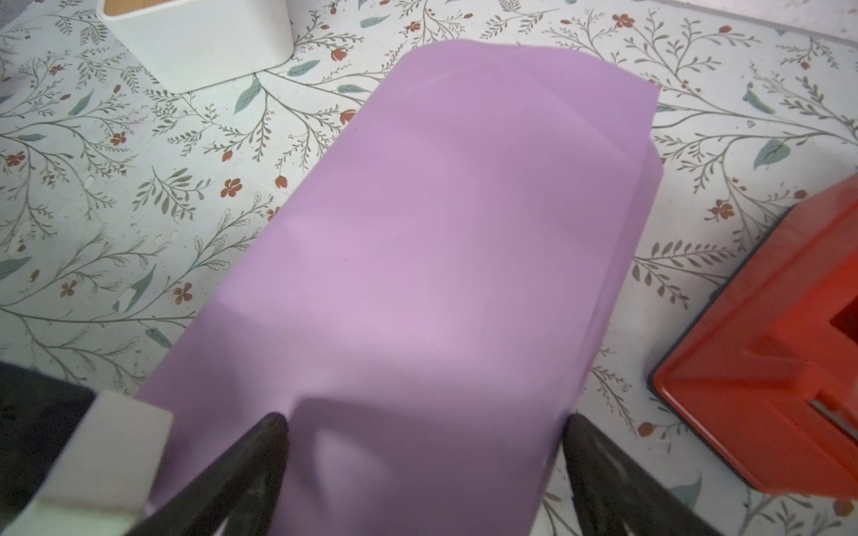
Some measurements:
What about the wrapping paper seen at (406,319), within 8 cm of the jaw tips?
yes

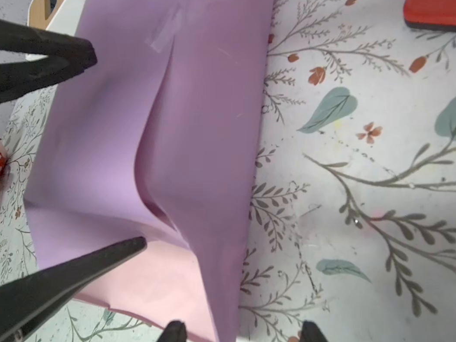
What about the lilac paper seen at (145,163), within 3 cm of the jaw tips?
no

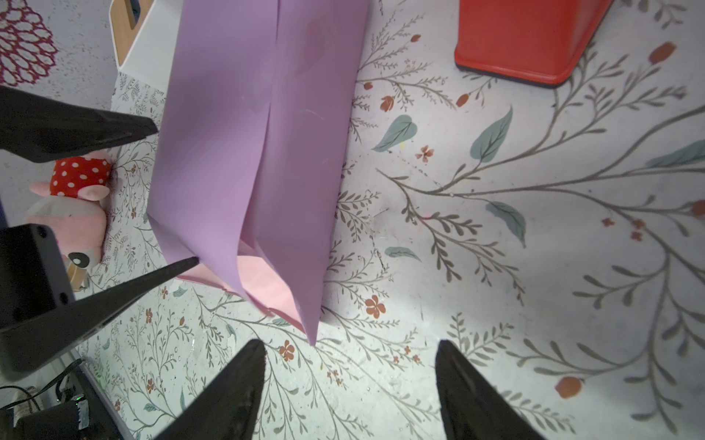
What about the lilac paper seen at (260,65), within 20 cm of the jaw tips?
yes

